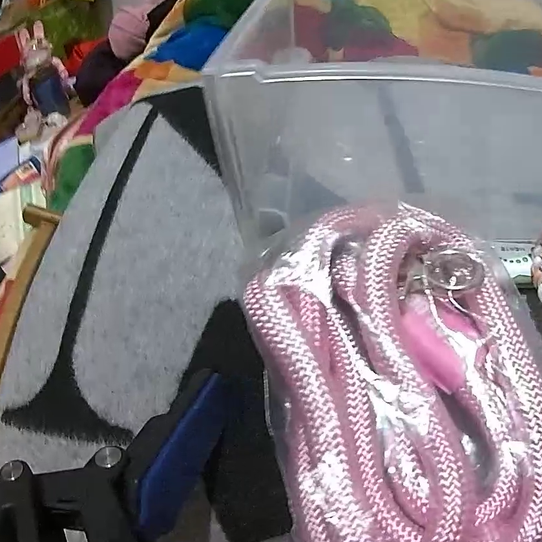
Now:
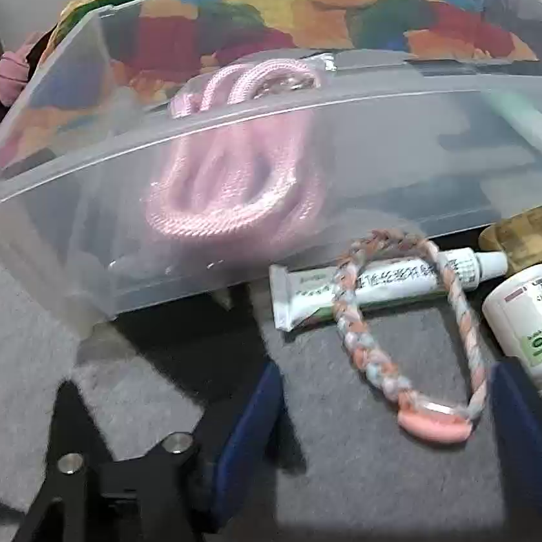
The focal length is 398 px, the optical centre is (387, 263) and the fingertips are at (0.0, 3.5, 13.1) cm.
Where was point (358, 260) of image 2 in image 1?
out of view
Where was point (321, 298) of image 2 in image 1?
[520, 266]
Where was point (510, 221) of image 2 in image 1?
out of view
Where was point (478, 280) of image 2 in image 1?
out of view
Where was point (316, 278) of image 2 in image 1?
[515, 249]
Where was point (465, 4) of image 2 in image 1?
out of view
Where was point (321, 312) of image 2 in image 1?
[519, 278]
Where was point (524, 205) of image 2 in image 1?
out of view
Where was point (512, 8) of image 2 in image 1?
out of view
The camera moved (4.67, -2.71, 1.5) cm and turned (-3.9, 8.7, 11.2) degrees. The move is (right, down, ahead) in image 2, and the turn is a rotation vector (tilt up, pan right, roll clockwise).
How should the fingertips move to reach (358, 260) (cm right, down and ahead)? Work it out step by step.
Same point in image 1: out of view, so can't triangulate
Estimated depth ≈ 13.1 cm
Right of the camera = (x − centre x) × depth ÷ focal length = (358 − 387) × 13.1 ÷ 398 = -1.0 cm
Down from the camera = (y − centre y) × depth ÷ focal length = (260 − 263) × 13.1 ÷ 398 = -0.1 cm
Offset = (right, down, depth) − fingertips = (-1.0, -0.1, 13.1) − (0.0, 3.5, 13.1) = (-1.0, -3.6, 0.0) cm
Is that point where the fingertips would close? no
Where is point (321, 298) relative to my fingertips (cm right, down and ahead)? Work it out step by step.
Same point in image 1: (520, 266)
Lens distortion: small
Corrected for the turn = (520, 266) rotated by (3.9, -8.7, -11.2) degrees = (452, 220)
Disparity in x = 452 − 321 = 131 px
Pixels from centre = 452 − 387 = 65 px
Depth = (focal length × move right − pixels from centre × move ahead) ÷ disparity = (398 × 4.67 − 65 × 1.5) ÷ 131 = (1858.66 − 97.5) ÷ 131 = 1761.16 ÷ 131 = 13.4 cm
Right of the camera = (x − centre x) × depth ÷ focal length = (321 − 387) × 13.4 ÷ 398 = -2.2 cm
Down from the camera = (y − centre y) × depth ÷ focal length = (298 − 263) × 13.4 ÷ 398 = 1.2 cm
Offset = (right, down, depth) − fingertips = (-2.2, 1.2, 13.4) − (0.0, 3.5, 13.1) = (-2.2, -2.3, 0.3) cm
Is that point where the fingertips would close? no
